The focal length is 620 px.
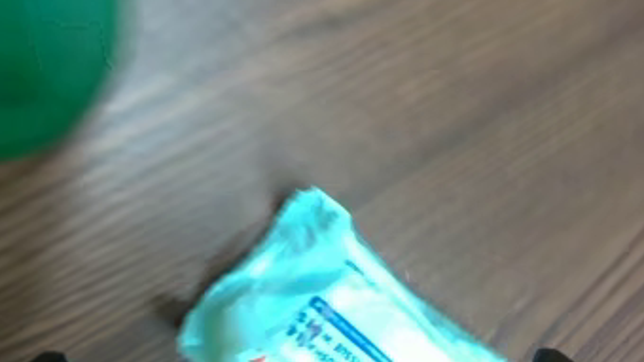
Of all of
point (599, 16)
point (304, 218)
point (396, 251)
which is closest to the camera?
point (304, 218)

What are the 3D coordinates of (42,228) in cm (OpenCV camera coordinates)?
(-9.6, 1.6, 20.4)

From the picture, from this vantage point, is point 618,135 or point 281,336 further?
point 618,135

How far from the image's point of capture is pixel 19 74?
12.1 cm

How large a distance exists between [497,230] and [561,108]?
0.06 m

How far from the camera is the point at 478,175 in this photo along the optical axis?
26.9 centimetres

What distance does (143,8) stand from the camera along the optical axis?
21.0 centimetres

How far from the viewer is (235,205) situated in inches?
9.05

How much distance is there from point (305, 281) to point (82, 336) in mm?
82

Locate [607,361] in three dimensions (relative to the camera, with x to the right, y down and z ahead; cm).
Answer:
(13.5, 8.6, 30.7)

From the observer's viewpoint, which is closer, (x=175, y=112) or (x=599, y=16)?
(x=175, y=112)

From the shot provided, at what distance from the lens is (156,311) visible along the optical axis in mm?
222

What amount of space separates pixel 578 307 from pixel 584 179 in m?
0.06

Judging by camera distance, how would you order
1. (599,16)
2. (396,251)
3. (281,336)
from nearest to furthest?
(281,336)
(396,251)
(599,16)

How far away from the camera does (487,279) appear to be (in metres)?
0.28

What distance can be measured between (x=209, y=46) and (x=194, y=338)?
10.5 centimetres

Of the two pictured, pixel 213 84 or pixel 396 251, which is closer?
pixel 213 84

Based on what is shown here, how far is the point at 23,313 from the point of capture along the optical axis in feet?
0.67

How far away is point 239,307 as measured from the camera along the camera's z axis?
216mm

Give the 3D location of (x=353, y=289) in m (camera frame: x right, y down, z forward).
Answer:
(0.011, 0.039, 0.226)

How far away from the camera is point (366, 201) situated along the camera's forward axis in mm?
250

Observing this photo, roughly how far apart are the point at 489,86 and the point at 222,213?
126 mm
